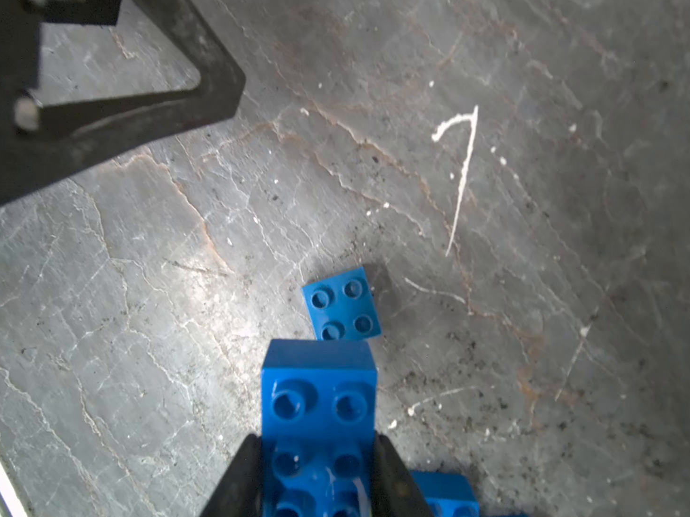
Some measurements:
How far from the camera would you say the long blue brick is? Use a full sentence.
The long blue brick is at a depth of 87 mm.
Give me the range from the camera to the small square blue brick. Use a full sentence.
The range from the camera to the small square blue brick is 150 mm.
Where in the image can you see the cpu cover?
This photo doesn't show any cpu cover.
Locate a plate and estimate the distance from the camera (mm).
I don't see any plate in this image.
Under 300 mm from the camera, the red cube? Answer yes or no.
I can't tell, because I don't see any red cube.
